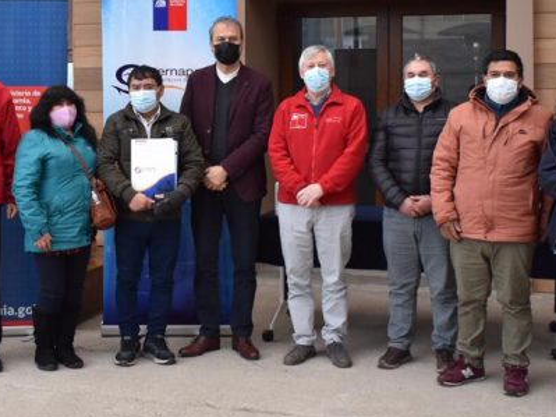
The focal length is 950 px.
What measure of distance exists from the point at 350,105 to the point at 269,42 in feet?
9.53

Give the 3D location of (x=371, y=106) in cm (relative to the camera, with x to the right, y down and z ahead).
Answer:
(76, -84, 788)

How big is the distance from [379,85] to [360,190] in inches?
35.2

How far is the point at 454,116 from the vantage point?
478cm

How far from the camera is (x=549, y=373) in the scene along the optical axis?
512 centimetres

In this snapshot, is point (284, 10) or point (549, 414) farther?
point (284, 10)

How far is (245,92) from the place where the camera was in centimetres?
521

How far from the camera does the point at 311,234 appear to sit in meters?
5.22

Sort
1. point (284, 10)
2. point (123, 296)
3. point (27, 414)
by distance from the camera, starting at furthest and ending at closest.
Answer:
point (284, 10)
point (123, 296)
point (27, 414)

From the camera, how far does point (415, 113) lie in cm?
508

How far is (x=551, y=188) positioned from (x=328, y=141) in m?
1.16

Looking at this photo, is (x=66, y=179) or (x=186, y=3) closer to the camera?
(x=66, y=179)

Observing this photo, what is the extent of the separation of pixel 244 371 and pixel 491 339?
5.44 ft

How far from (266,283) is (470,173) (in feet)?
10.2

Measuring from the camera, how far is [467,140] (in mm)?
4708

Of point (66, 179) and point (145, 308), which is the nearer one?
point (66, 179)

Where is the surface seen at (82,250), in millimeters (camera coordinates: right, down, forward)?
(-1027, 222, 4953)

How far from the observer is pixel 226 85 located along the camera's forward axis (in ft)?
17.3

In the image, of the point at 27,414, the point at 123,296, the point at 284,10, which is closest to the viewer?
the point at 27,414

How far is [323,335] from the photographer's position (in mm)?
5250

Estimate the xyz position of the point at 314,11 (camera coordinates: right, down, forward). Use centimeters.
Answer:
(31, -165, 793)

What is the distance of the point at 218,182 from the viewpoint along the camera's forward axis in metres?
5.05

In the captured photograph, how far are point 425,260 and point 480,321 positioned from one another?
45cm
